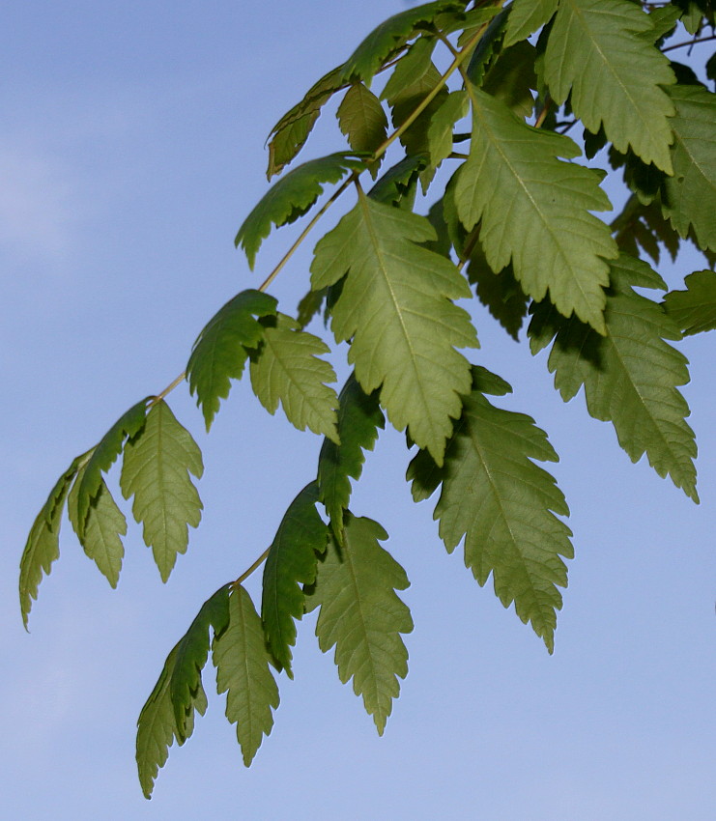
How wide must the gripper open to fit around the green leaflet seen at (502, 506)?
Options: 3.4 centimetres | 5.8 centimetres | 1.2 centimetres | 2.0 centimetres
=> 3.4 centimetres
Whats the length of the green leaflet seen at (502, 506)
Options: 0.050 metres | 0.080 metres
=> 0.080 metres
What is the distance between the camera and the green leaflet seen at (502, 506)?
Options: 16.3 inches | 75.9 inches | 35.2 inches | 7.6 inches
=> 16.3 inches
